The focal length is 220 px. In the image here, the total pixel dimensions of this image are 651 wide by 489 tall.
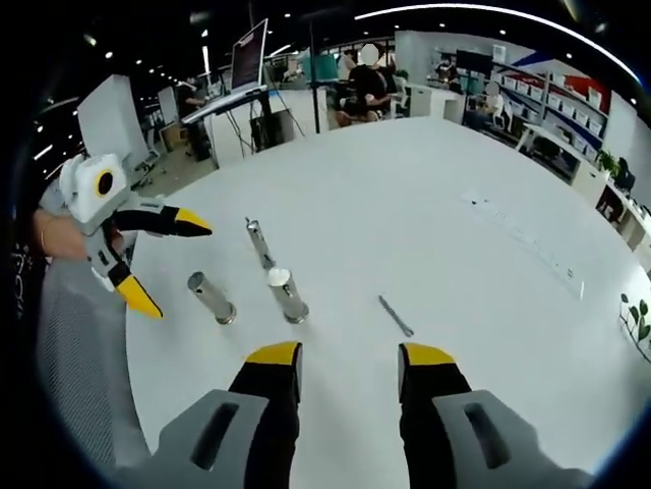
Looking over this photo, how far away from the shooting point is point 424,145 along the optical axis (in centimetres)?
50.5

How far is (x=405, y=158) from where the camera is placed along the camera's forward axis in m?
0.44

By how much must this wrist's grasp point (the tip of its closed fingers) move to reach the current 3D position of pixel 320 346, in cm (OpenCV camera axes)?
(-2.1, 2.7, 5.6)

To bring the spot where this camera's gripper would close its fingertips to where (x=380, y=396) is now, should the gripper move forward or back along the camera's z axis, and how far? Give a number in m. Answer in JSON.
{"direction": "forward", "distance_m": 0.021}

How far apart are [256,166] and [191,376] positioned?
44.0cm

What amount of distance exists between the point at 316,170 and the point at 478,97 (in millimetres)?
4082

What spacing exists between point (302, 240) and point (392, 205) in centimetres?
14.6

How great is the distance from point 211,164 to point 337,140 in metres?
2.71

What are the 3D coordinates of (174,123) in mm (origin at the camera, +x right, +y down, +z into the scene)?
(-3336, -2532, 2834)

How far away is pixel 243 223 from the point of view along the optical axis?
1.009ft

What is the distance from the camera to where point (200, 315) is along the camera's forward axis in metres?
0.20

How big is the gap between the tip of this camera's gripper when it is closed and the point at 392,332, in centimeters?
7.8

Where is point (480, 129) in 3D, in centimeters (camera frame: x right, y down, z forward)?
(250.0, -210.5, 277.9)

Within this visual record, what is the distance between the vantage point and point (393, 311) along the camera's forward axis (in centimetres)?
19.8

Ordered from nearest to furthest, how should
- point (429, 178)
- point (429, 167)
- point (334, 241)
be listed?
point (334, 241), point (429, 178), point (429, 167)

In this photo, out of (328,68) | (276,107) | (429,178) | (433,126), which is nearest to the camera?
(429,178)

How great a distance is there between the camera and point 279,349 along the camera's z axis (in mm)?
94

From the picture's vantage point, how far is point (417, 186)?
35.3cm

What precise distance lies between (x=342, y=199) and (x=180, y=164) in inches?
149.68

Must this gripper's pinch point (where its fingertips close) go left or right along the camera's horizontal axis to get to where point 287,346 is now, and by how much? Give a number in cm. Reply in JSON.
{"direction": "left", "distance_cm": 3.0}

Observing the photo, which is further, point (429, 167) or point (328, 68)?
point (328, 68)

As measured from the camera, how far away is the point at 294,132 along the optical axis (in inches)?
73.42

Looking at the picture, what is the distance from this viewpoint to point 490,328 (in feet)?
0.57

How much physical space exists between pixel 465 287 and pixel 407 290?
0.07 m

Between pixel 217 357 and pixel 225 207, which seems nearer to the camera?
pixel 217 357

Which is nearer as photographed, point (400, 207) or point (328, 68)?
point (400, 207)

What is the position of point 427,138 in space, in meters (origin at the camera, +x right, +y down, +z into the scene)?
(0.267, -0.335, 0.552)
